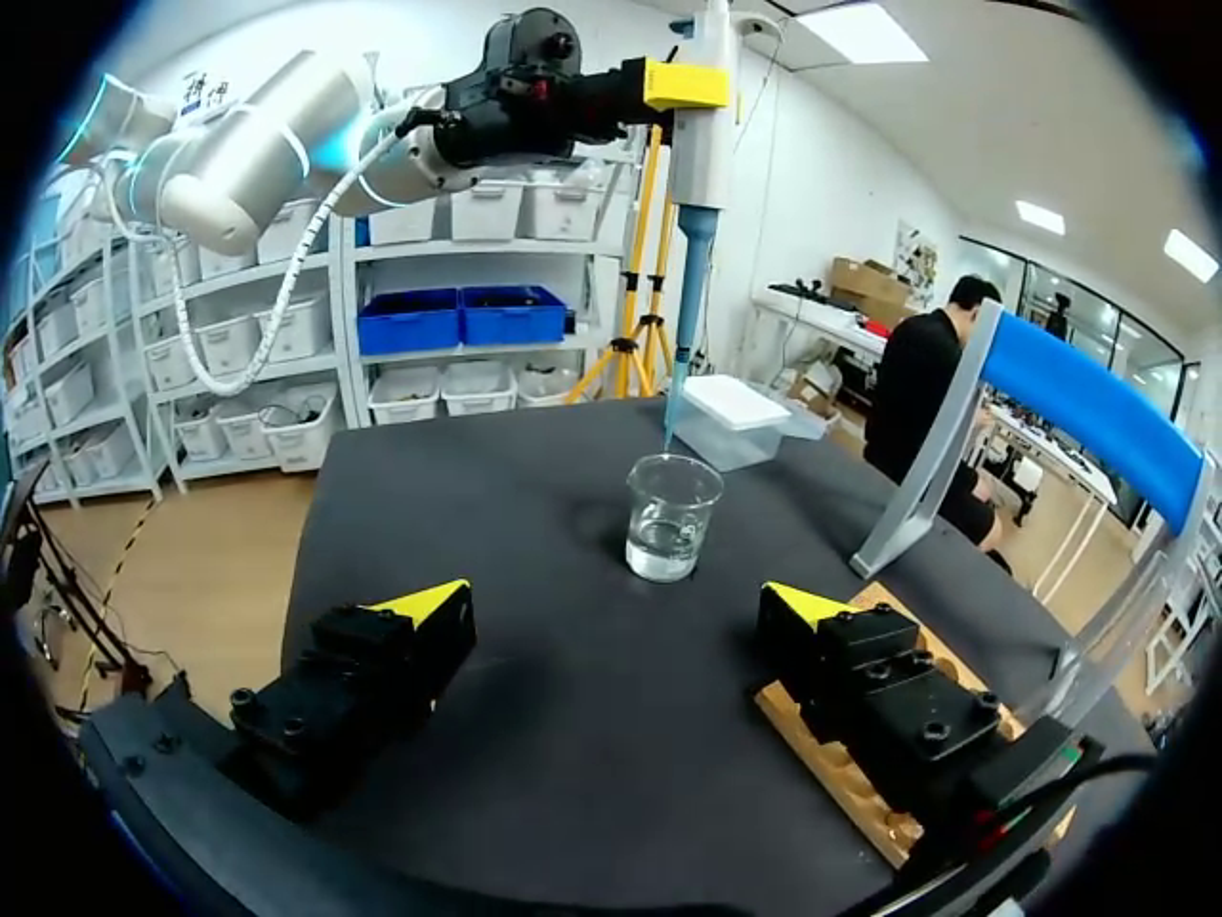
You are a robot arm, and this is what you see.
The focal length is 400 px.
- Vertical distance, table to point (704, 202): 26 centimetres
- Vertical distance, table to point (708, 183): 27 centimetres
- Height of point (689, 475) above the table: 7 centimetres
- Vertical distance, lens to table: 24 centimetres
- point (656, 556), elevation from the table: 3 centimetres
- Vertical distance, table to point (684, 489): 7 centimetres
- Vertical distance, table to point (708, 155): 29 centimetres
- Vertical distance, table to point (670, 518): 7 centimetres
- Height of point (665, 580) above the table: 0 centimetres
